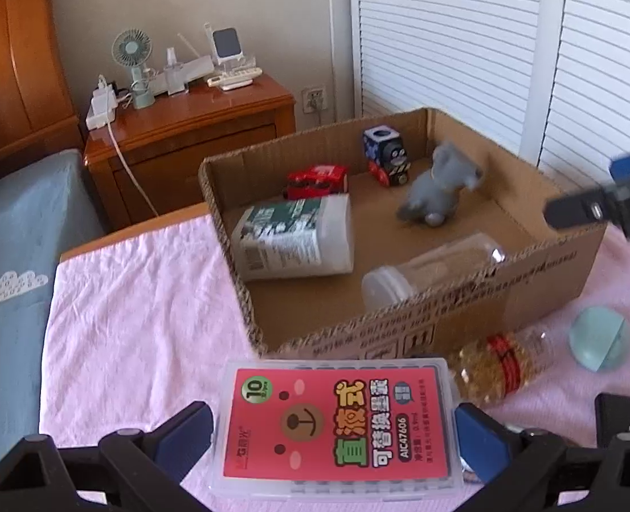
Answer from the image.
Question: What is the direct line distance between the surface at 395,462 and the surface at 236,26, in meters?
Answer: Looks like 1.245 meters.

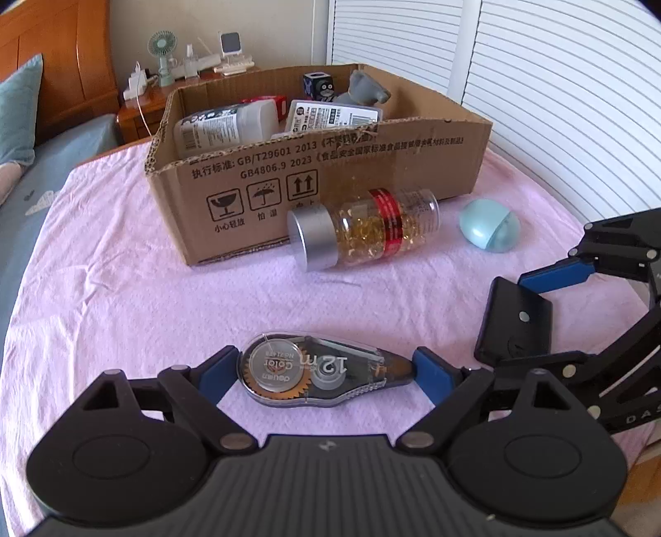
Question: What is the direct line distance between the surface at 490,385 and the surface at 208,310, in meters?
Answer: Looks like 0.153 meters.

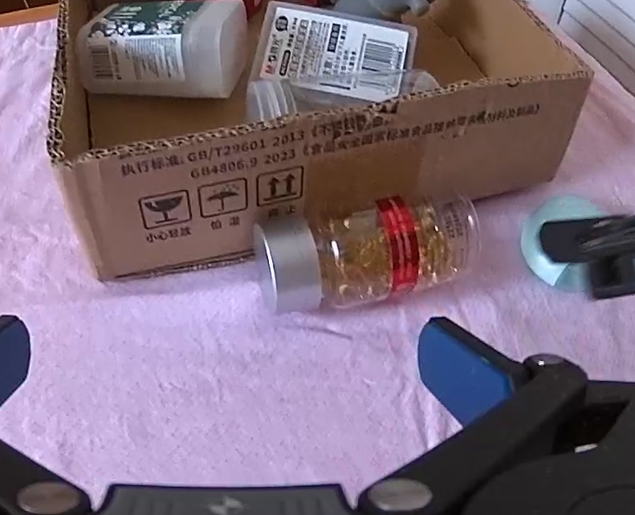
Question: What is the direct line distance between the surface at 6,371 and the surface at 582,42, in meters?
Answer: Looks like 0.711 meters.

